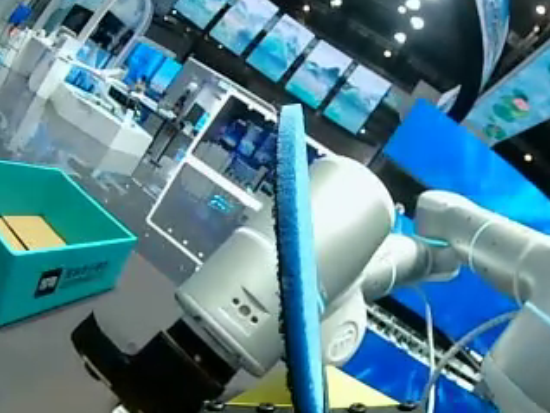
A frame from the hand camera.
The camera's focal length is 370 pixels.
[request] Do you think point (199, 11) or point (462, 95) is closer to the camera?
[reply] point (462, 95)
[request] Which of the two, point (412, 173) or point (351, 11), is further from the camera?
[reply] point (351, 11)
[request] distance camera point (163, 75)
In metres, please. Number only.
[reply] 6.50
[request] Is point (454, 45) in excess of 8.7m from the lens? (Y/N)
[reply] N
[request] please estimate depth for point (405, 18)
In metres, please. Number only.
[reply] 4.97
